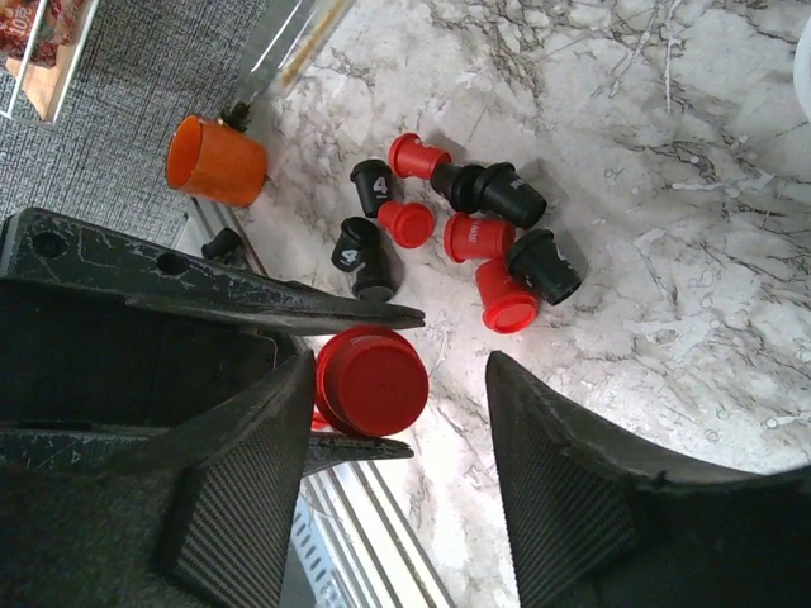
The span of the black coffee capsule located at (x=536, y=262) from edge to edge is 1.1 inches.
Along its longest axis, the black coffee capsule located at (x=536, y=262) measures 1.8 inches.
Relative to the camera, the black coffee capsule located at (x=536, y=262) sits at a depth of 11.9 inches.
